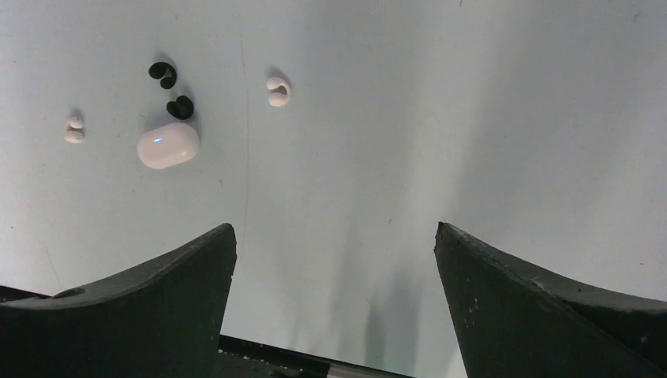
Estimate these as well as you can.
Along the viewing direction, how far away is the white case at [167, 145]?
around 352 millimetres
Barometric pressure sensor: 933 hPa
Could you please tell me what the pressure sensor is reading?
The pressure sensor reads 933 hPa.
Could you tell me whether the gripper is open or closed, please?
It is open.
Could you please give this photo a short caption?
Small items on a pale table
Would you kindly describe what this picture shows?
Two dark gripper fingers reach over a pale, scuffed tabletop holding a glossy pinkish-white rounded object and a few small curved black and pale pieces.
